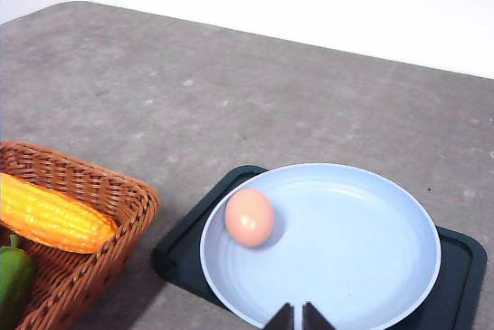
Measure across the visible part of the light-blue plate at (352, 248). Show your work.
True span ~ 19.4 cm
Edges: (200, 253), (440, 249)
Apparent span = sqrt((440 - 200)**2 + (253 - 249)**2) = 240 px
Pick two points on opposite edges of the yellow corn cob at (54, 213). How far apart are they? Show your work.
True span ~ 4.4 cm
Edges: (44, 244), (61, 193)
Apparent span = sqrt((61 - 44)**2 + (244 - 193)**2) = 54 px
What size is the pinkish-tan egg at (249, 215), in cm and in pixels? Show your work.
True span ~ 5.1 cm
Edges: (249, 189), (249, 247)
Apparent span = 247 - 189 = 58 px
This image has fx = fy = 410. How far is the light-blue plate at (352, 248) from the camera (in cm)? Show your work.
Distance = focal length * true span / apparent span = 410 * 19.4 / 240 = 33.1 cm
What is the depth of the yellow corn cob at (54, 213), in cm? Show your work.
Distance = focal length * true span / apparent span = 410 * 4.4 / 54 = 33.4 cm
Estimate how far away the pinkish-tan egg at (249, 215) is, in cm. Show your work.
Distance = focal length * true span / apparent span = 410 * 5.1 / 58 = 36.1 cm
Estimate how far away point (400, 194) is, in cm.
38.1
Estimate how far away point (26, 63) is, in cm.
63.1
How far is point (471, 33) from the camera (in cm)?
59.3
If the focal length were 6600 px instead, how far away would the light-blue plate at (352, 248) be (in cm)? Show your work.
Distance = focal length * true span / apparent span = 6600 * 19.4 / 240 = 533.5 cm
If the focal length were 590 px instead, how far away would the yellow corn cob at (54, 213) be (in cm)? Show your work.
Distance = focal length * true span / apparent span = 590 * 4.4 / 54 = 48.1 cm
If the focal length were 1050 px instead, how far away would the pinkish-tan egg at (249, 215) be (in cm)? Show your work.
Distance = focal length * true span / apparent span = 1050 * 5.1 / 58 = 92.3 cm
